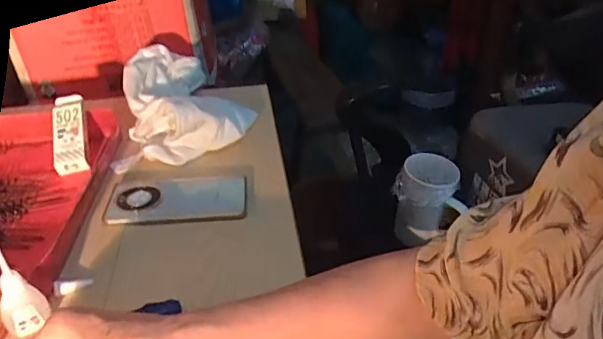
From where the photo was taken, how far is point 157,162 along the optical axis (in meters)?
0.639

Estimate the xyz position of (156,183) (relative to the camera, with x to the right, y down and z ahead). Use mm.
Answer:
(-180, 18, 599)

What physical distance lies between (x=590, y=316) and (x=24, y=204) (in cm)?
57.6

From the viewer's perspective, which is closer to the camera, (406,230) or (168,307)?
(168,307)

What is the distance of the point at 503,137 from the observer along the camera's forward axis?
86.6cm

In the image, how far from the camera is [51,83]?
3.042 feet

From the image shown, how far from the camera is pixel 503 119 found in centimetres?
82.9

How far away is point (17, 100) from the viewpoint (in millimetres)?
957

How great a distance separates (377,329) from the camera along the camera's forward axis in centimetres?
38.6

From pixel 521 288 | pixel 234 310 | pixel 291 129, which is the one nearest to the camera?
pixel 521 288

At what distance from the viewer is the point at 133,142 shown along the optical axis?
700mm

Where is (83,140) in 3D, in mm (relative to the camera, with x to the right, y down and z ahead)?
(-288, -38, 638)

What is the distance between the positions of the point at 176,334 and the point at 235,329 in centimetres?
4.3

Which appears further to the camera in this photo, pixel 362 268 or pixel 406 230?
pixel 406 230

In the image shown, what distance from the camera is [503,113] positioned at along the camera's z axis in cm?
81.4

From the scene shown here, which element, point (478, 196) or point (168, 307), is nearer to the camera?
point (168, 307)

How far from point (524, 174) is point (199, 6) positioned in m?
0.652

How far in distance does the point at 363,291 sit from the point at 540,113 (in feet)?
1.969

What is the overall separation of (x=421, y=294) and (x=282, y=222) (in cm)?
22.8

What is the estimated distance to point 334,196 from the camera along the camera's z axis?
141.0 cm

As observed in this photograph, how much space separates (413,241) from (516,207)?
0.506 meters

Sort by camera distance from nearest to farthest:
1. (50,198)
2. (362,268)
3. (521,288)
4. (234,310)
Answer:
(521,288) < (234,310) < (362,268) < (50,198)

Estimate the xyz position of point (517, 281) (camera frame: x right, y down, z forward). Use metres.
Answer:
(0.123, 0.063, 0.273)
